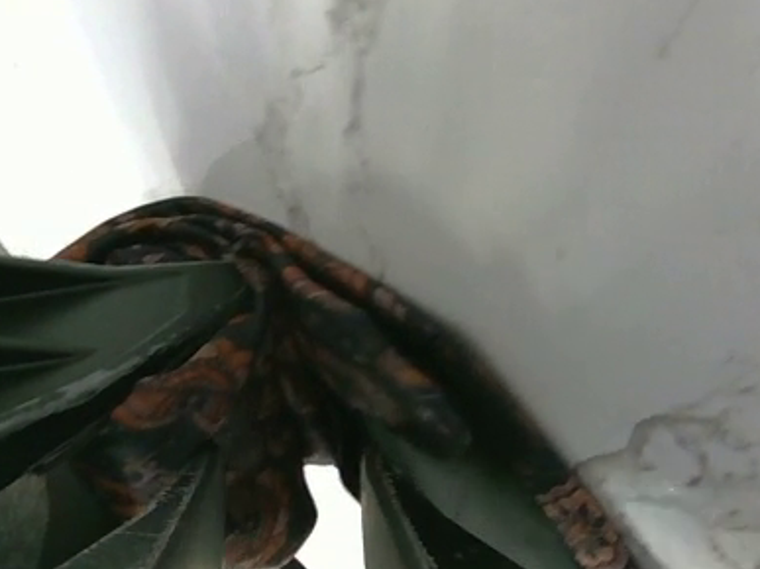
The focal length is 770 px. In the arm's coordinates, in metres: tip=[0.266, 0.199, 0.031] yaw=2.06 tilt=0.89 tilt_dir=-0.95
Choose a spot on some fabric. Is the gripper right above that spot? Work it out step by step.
Fabric: pixel (332, 350)
Where the gripper would land: (353, 423)
Offset right in the image: about -0.005 m
Offset up in the image: about 0.022 m
Image right, in the arm's axes = (cos(yaw), sin(yaw)) = (cos(2.06), sin(2.06)) = (-0.470, 0.883)
Image up, in the arm's axes = (-sin(yaw), cos(yaw)) = (-0.883, -0.470)
Move = offset right * image right + offset up * image up = -0.005 * (-0.470, 0.883) + 0.022 * (-0.883, -0.470) = (-0.017, -0.015) m
Target = tip + move = (0.266, 0.199) + (-0.017, -0.015) = (0.249, 0.184) m
Length of the move = sqrt((-0.017)^2 + (-0.015)^2) = 0.023 m
Lined up (within 0.02 m)? 0.023 >= 0.02, so no
